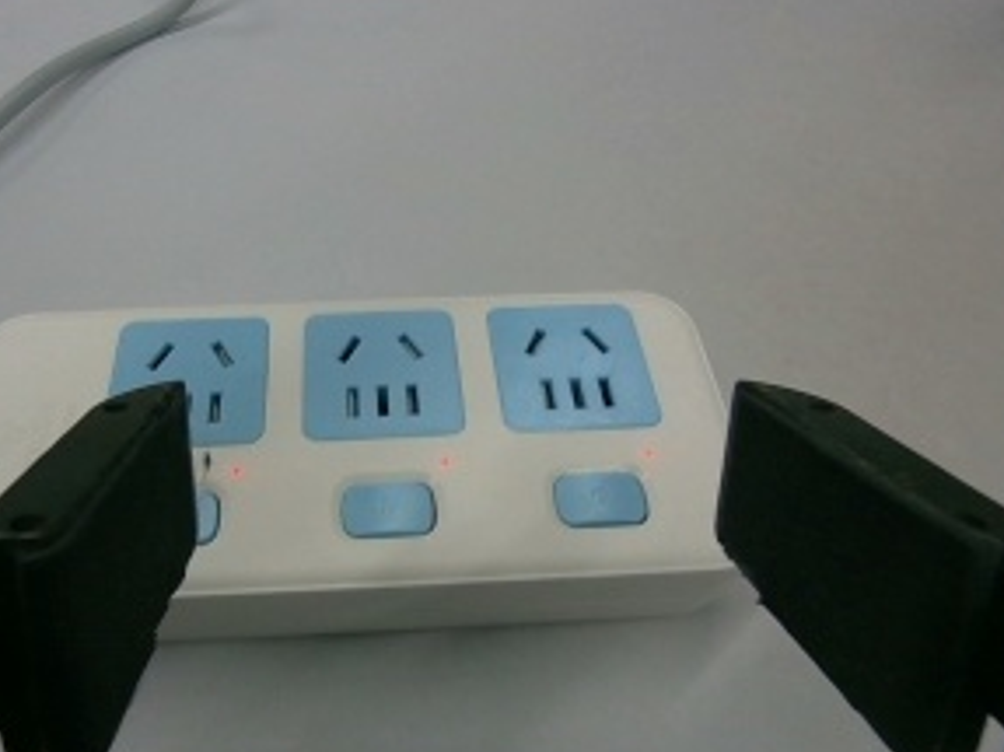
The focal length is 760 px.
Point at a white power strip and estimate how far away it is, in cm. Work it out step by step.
Pixel: (456, 449)
Edges: (310, 306), (324, 631)
Size in the image = sqrt((324 - 310)^2 + (631 - 306)^2) = 325 px
True size ≈ 7.2 cm
Distance = focal length * true size / size in the image = 760 * 7.2 / 325 = 16.8 cm
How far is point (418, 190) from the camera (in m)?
0.250
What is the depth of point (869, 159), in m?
0.265
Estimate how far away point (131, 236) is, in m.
0.235
